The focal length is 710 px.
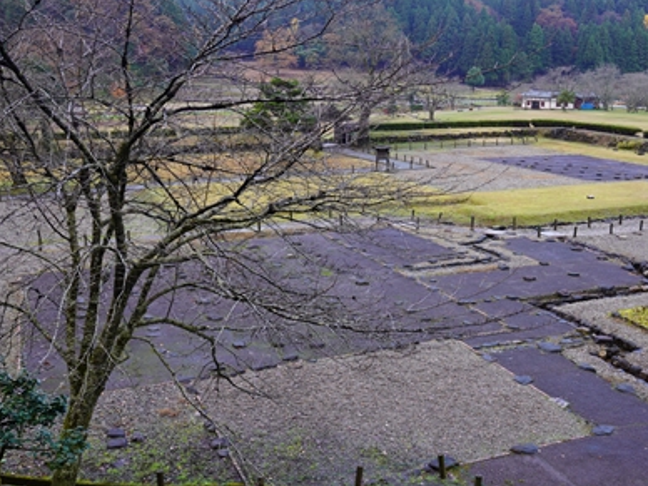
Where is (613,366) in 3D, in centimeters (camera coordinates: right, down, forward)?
(613, 261, 1440)

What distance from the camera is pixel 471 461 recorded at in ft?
35.2

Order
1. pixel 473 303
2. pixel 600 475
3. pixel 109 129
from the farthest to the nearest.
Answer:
pixel 473 303, pixel 600 475, pixel 109 129

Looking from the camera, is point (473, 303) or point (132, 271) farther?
point (473, 303)

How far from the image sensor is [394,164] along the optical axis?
42.8 metres

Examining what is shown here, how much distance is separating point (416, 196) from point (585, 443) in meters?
6.58

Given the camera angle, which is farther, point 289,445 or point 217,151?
point 289,445

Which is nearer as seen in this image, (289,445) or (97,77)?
(97,77)

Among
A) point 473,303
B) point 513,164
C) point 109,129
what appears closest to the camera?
point 109,129

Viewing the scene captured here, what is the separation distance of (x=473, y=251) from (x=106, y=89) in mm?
18008

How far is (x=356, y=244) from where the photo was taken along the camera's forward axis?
25.9 metres

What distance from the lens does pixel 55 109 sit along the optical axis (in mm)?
6632

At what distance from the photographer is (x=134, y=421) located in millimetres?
12309

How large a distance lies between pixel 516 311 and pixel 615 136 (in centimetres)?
4469

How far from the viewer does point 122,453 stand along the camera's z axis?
441 inches

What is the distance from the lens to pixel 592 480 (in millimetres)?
10129

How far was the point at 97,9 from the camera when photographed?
24.4 ft

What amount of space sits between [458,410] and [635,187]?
93.7 feet

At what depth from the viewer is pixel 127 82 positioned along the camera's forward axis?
277 inches

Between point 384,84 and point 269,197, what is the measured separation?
2.13 meters

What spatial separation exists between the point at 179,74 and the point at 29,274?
16001 millimetres

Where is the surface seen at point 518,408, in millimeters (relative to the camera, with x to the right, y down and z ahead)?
(3544, 3010, 12500)

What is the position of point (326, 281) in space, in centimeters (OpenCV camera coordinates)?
(9, 109, 1990)
